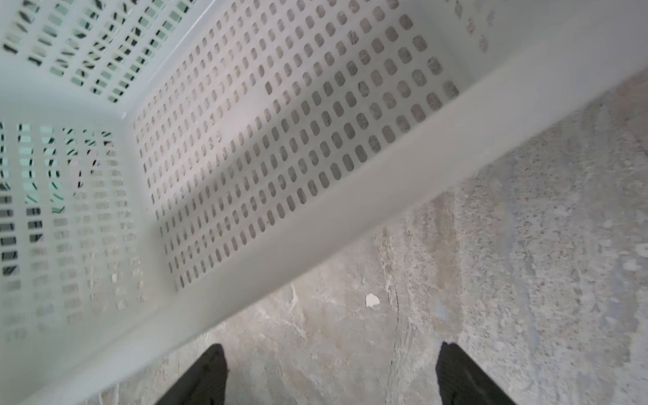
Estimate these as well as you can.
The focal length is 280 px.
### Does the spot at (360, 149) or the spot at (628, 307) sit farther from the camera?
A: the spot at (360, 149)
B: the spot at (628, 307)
A

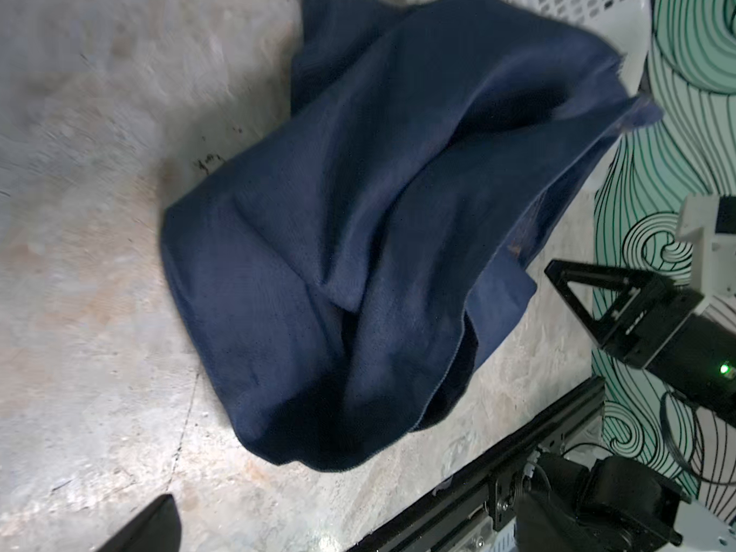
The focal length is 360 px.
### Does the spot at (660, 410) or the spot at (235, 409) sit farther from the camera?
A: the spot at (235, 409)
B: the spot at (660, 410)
B

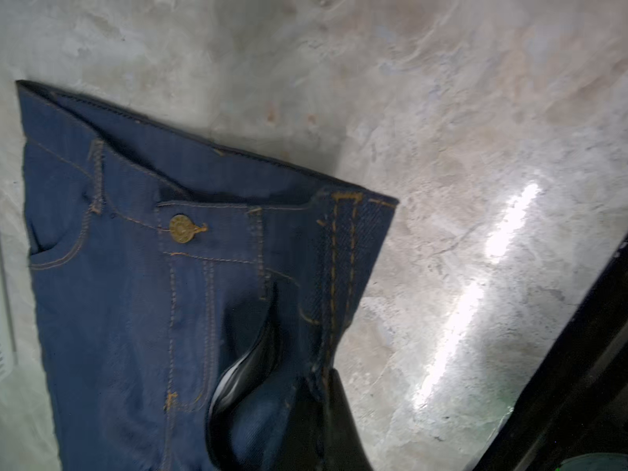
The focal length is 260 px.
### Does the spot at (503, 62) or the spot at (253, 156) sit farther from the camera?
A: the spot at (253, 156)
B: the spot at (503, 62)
A

